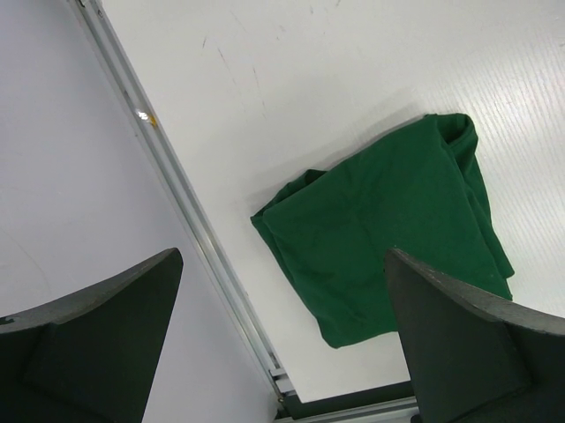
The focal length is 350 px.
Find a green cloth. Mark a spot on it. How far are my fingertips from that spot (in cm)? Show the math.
Where the fingertips would meet: pixel (280, 257), depth: about 14.9 cm
Green cloth: pixel (409, 194), depth: about 35.0 cm
Forward = object depth - fingertip depth = 35.0 - 14.9 = 20.1 cm
Right of the fingertips: about 12.9 cm
Down from the fingertips: about -4.0 cm
Total distance = sqrt(forward^2 + right^2 + down^2) = sqrt(20.1^2 + 12.9^2 + (-4.0)^2) = 24.2 cm
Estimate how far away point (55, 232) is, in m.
0.345
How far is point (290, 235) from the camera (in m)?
0.394
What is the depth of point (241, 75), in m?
0.408
